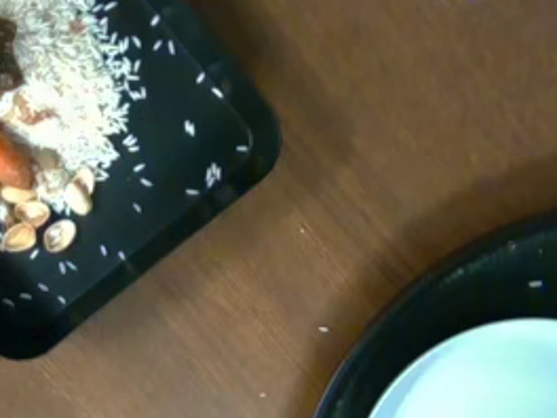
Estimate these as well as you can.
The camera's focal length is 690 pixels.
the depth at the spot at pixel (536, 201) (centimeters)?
40.4 cm
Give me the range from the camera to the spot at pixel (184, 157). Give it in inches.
14.6 in
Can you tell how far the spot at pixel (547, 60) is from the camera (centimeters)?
40.0 cm
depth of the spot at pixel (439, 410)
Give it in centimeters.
39.8 cm
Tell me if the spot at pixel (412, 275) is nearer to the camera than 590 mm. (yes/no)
Yes
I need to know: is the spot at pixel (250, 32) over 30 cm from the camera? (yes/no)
Yes
